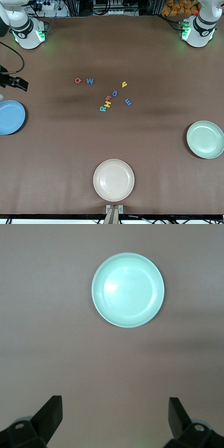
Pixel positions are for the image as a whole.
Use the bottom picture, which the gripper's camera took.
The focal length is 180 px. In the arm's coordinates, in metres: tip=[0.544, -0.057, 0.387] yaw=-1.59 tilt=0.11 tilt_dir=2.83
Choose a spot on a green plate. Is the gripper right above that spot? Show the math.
Green plate: pixel (127, 289)
Spot straight below the gripper: (127, 333)
Error right in the image ≈ 0.003 m
Error up in the image ≈ 0.128 m
Image right, in the arm's axes = (cos(yaw), sin(yaw)) = (cos(-1.59), sin(-1.59)) = (-0.019, -1.000)
Image up, in the arm's axes = (-sin(yaw), cos(yaw)) = (1.000, -0.019)
Move = error right × image right + error up × image up = 0.003 × (-0.019, -1.000) + 0.128 × (1.000, -0.019) = (0.128, -0.005) m
New position = tip + move = (0.544, -0.057) + (0.128, -0.005) = (0.672, -0.062) m
Distance to move = √(0.128² + (-0.005)²) = 0.128 m
Lined up (within 0.02 m)? 0.128 ≥ 0.02, so no
